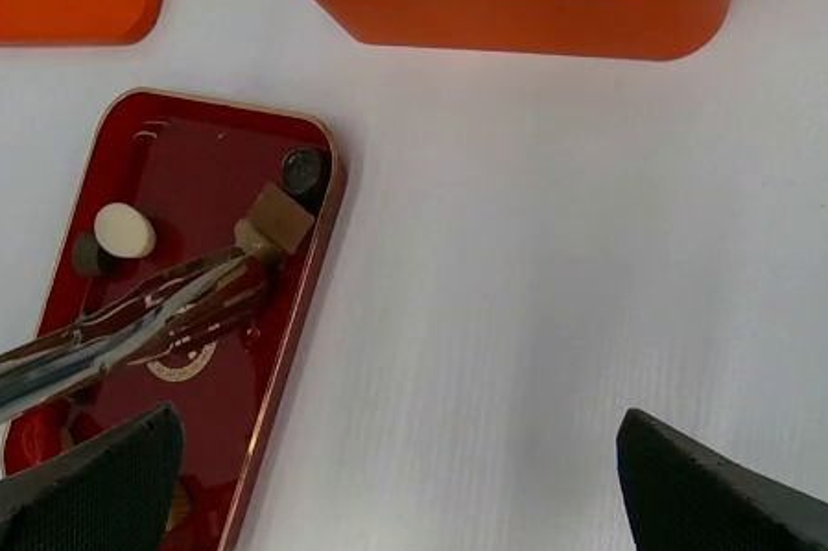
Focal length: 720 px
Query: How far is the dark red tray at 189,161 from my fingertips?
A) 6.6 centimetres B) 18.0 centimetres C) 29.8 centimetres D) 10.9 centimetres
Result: C
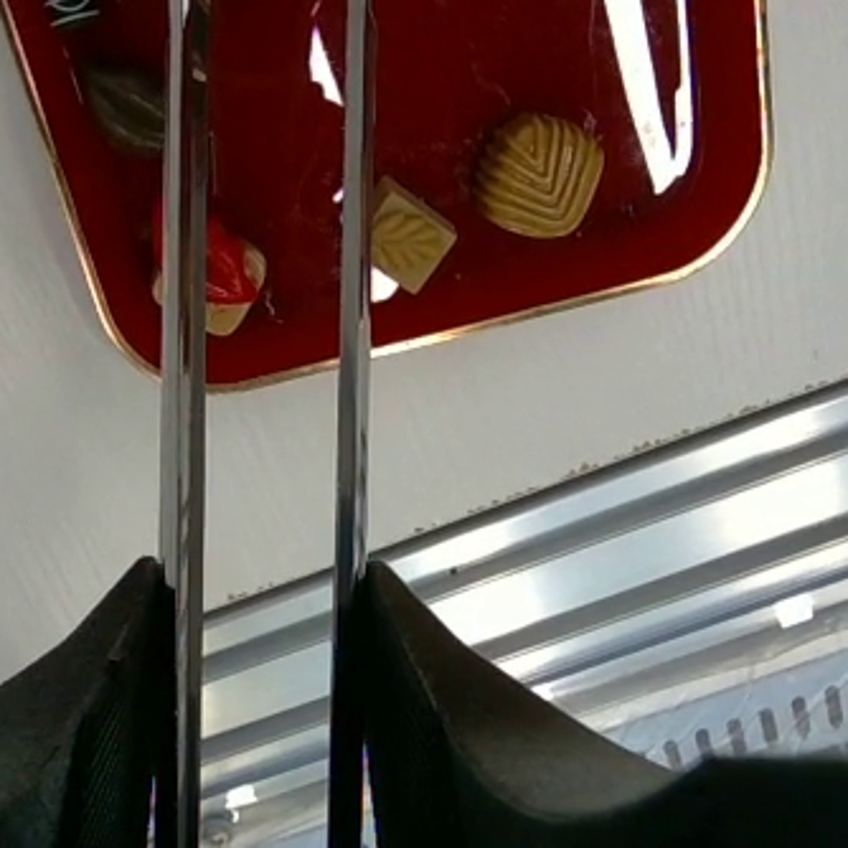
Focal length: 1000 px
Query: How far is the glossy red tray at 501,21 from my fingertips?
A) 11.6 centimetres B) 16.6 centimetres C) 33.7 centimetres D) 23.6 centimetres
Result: B
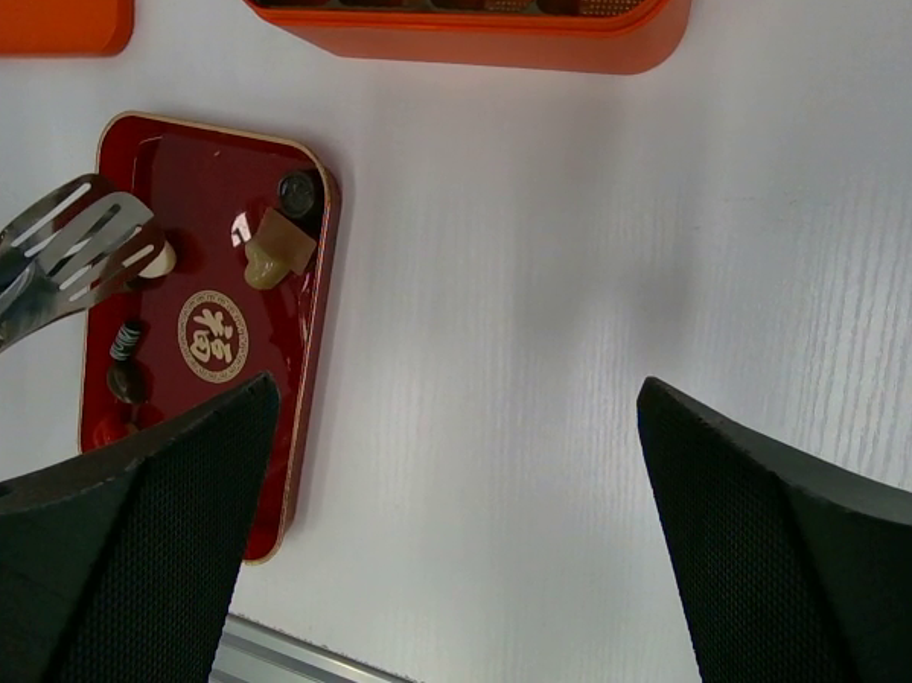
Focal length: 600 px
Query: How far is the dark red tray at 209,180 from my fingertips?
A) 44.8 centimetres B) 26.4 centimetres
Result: B
